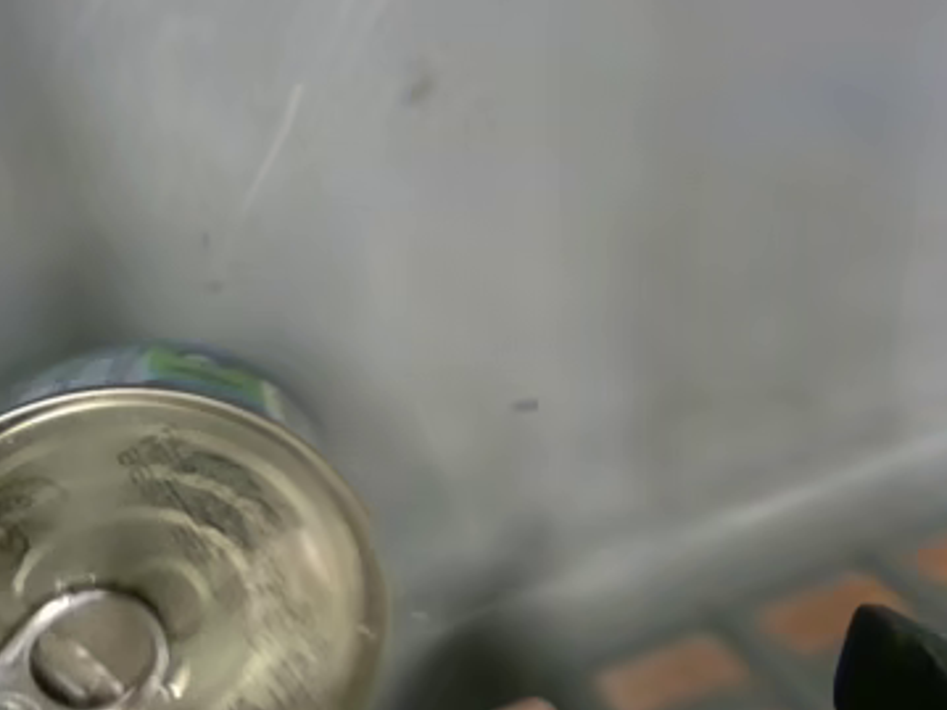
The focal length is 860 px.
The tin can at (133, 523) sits 50 millimeters from the gripper's fingertips.
